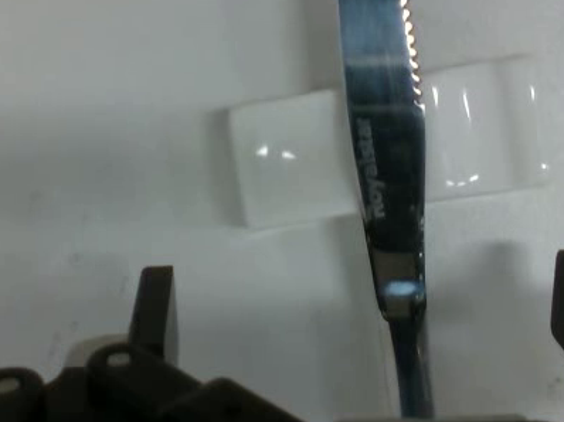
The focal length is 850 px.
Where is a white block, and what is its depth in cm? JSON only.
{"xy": [285, 150], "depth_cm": 21.2}
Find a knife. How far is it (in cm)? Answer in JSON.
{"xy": [384, 113], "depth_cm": 20.3}
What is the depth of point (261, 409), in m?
0.112
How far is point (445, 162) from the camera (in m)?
0.204
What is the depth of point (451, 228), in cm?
21.8
